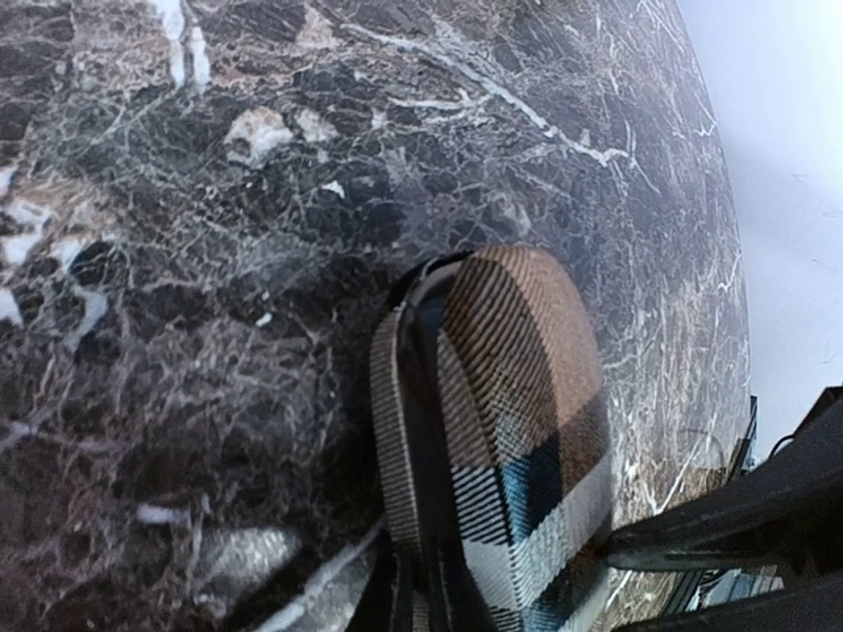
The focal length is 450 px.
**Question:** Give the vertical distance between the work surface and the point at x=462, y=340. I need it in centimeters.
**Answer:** 3.2

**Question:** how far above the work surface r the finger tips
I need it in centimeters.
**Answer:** 1.8

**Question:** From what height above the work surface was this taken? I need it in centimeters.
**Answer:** 8.9

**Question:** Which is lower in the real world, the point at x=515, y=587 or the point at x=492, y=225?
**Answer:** point at x=492, y=225

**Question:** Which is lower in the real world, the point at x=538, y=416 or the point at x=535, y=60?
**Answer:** point at x=535, y=60

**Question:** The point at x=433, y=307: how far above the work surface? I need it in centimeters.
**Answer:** 2.6

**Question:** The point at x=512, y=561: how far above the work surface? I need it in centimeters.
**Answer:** 4.0

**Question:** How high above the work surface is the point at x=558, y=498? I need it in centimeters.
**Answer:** 4.0

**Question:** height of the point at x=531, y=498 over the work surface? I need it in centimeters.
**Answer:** 4.0

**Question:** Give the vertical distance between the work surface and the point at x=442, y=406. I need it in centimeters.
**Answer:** 2.9

